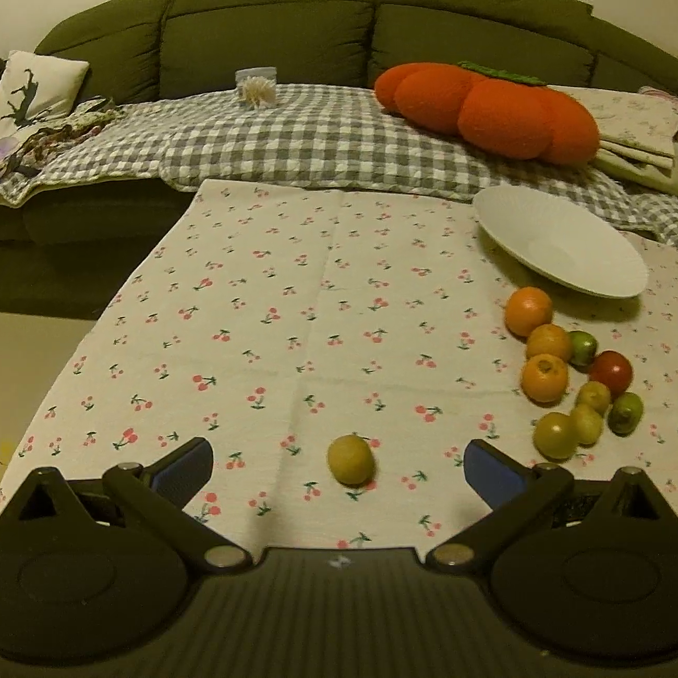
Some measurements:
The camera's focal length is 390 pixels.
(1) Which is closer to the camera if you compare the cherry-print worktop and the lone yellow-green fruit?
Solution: the lone yellow-green fruit
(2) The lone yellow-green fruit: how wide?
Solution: 2.5 centimetres
